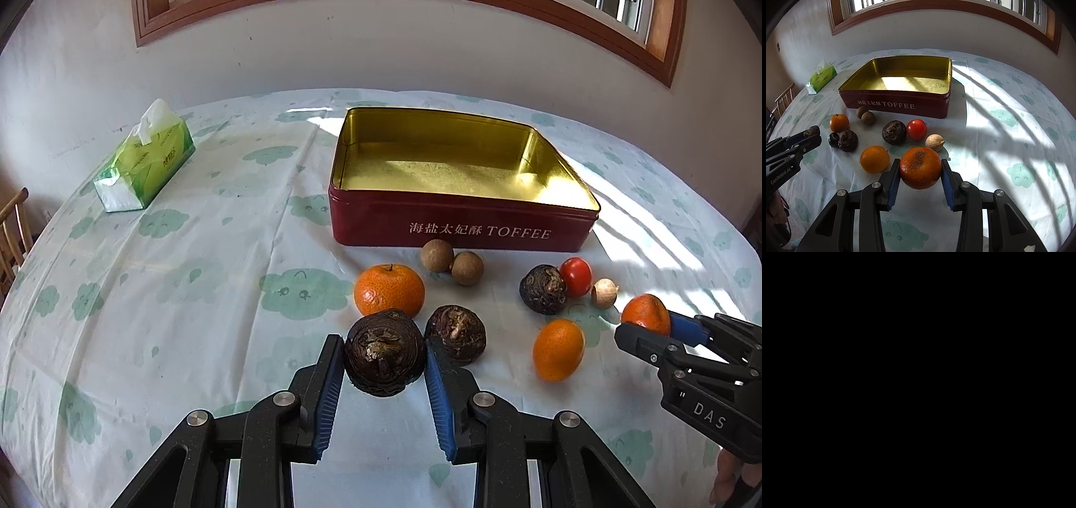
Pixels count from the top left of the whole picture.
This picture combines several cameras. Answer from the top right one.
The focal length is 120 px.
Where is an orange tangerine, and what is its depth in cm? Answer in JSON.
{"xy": [920, 168], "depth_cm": 9.6}
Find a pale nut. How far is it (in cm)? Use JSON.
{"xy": [934, 142], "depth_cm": 15.5}
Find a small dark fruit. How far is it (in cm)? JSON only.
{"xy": [833, 139], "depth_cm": 16.8}
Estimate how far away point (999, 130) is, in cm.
18.3
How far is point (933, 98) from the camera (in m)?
0.17
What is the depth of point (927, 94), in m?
0.17
